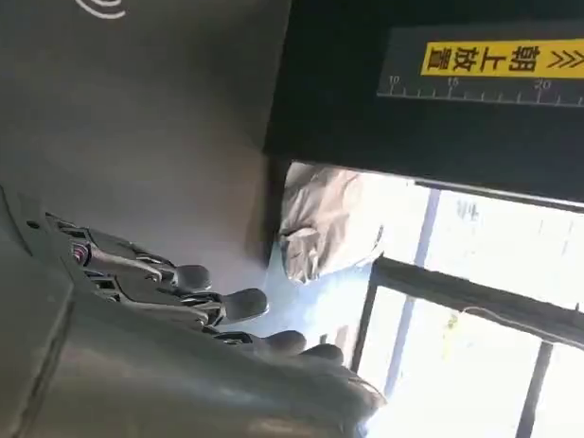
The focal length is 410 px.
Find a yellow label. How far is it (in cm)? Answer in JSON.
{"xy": [563, 59], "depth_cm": 22.6}
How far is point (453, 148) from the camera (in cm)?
26.2
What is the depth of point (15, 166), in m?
0.20
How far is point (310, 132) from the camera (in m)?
0.34
